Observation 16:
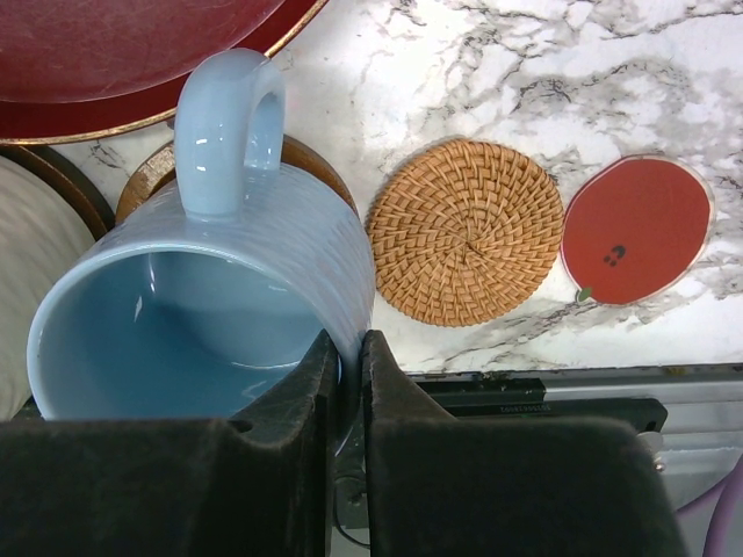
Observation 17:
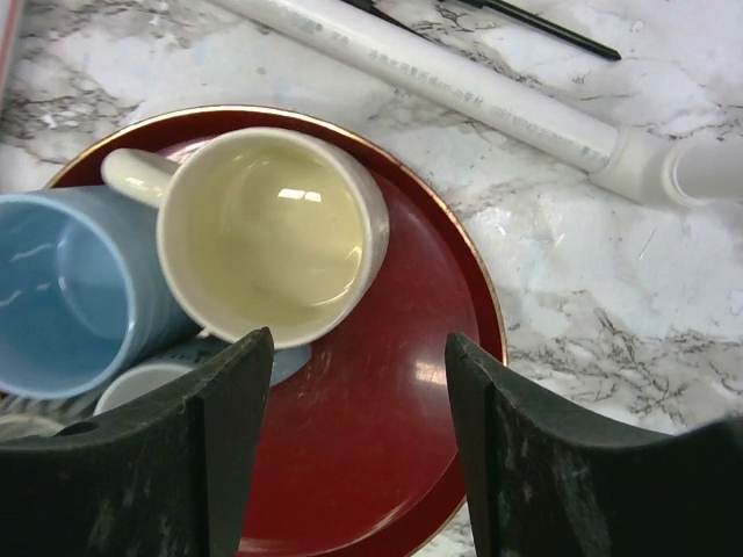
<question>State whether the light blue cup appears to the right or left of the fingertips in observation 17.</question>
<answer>Left</answer>
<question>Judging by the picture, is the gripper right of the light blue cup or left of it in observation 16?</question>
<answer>Right</answer>
